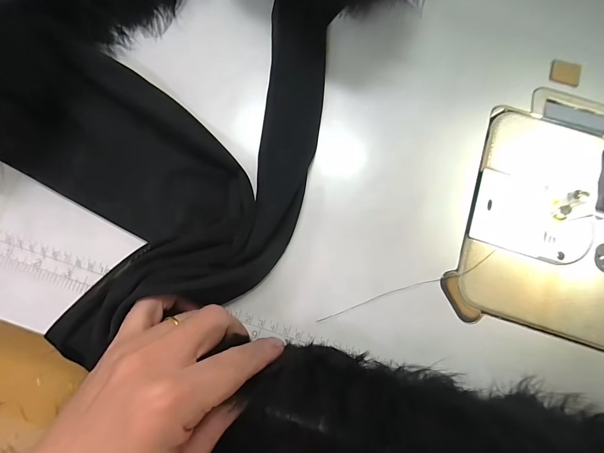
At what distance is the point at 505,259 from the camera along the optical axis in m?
0.252

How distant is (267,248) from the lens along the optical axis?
0.778 feet

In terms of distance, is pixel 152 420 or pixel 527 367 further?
pixel 527 367

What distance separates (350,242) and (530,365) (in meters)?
0.162

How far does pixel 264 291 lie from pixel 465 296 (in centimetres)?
15.8

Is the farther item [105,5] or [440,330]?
[105,5]

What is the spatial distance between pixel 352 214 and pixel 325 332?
0.096 m

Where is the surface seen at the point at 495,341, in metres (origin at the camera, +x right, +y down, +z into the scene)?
(0.148, 0.088, 0.244)

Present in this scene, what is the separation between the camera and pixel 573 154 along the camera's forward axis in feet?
0.823

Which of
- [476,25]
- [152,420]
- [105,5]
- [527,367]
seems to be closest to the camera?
[152,420]

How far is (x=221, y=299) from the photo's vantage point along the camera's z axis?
237 mm

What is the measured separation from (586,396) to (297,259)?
9.18 inches

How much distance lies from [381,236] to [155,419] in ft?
0.633

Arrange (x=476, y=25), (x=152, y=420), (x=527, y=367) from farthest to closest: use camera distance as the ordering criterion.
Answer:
(x=476, y=25) > (x=527, y=367) > (x=152, y=420)

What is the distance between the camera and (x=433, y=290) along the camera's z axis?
25.2 cm

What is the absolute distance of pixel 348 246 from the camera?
259mm

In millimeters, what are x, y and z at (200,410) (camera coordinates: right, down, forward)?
(-52, 94, 162)

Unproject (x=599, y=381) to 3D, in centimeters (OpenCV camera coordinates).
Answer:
(21.9, 11.4, 23.4)

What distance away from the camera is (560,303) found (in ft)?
0.818

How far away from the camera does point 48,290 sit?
0.242m

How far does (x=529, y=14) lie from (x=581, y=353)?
17.31 inches

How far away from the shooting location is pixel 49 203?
25.5 centimetres

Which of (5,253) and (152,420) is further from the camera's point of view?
(5,253)
